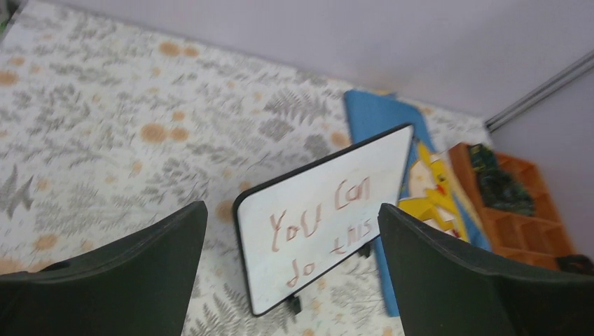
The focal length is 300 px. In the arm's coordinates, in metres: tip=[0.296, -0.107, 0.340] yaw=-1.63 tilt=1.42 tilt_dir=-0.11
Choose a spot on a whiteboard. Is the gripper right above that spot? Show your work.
Whiteboard: pixel (306, 215)
Spot straight below the gripper: (212, 299)
Error right in the picture ≈ 0.084 m
Error up in the picture ≈ 0.084 m
Picture right, in the arm's axes = (cos(yaw), sin(yaw)) = (cos(-1.63), sin(-1.63)) = (-0.059, -0.998)
Picture up, in the arm's axes = (-sin(yaw), cos(yaw)) = (0.998, -0.059)
Move = error right · picture right + error up · picture up = 0.084 · (-0.059, -0.998) + 0.084 · (0.998, -0.059) = (0.079, -0.089) m
New position = tip + move = (0.296, -0.107) + (0.079, -0.089) = (0.375, -0.196) m
Length of the move = √(0.079² + (-0.089)²) = 0.119 m
Lined up (within 0.02 m)? 0.119 ≥ 0.02, so no
